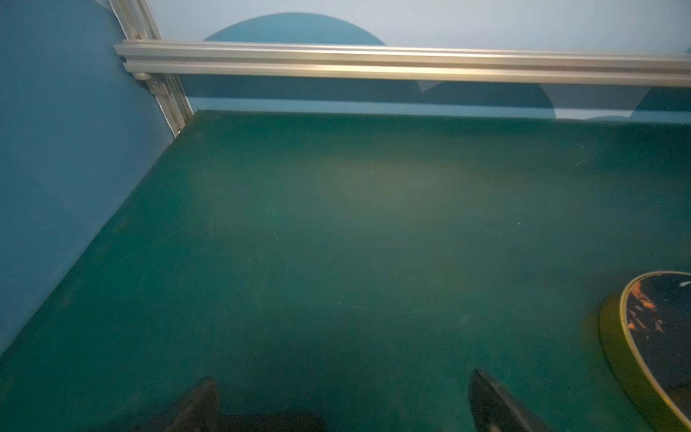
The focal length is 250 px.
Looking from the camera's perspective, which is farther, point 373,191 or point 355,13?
point 355,13

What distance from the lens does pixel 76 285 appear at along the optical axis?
0.200m

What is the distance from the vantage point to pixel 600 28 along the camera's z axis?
0.379 m

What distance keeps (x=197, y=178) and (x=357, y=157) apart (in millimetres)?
192

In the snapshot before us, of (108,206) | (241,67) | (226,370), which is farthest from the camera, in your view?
(241,67)

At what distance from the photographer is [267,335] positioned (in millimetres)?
177

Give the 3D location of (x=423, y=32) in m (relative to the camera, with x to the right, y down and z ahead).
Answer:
(0.110, -0.238, 0.383)

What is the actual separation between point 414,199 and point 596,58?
1.039 ft

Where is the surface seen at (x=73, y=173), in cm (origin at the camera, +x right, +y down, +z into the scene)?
(-30.1, -4.4, 27.7)

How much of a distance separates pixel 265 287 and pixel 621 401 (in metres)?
0.258

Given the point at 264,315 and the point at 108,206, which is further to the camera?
the point at 108,206

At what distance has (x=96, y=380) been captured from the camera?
0.504 ft

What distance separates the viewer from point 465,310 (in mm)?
196

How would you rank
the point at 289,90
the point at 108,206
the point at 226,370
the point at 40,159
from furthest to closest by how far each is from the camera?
1. the point at 289,90
2. the point at 108,206
3. the point at 40,159
4. the point at 226,370

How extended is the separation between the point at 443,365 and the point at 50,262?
37.2 cm

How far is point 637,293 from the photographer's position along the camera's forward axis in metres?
0.191

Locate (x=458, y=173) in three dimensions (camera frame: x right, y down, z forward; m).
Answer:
(0.137, -0.046, 0.314)

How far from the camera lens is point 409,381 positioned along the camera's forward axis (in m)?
0.161

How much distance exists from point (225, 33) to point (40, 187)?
11.28 inches

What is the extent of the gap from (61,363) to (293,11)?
42.6cm

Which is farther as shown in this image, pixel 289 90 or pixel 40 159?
pixel 289 90

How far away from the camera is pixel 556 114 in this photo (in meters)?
0.421

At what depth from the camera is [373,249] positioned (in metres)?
0.234
